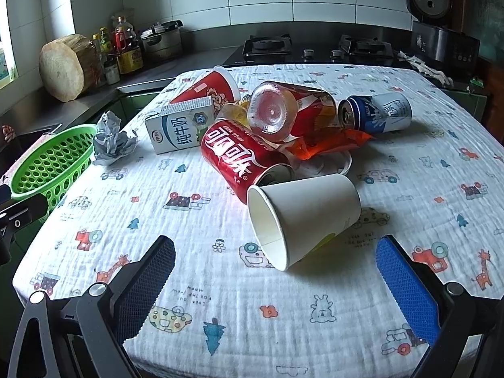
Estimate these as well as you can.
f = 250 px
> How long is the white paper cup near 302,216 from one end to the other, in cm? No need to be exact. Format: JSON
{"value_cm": 10}
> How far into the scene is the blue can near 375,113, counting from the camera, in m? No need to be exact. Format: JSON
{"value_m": 0.33}
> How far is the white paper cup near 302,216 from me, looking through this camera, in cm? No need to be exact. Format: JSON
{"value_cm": 18}
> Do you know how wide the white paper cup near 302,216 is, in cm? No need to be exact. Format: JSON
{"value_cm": 6}
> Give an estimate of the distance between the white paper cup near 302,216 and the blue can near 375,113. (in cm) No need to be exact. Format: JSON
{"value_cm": 22}
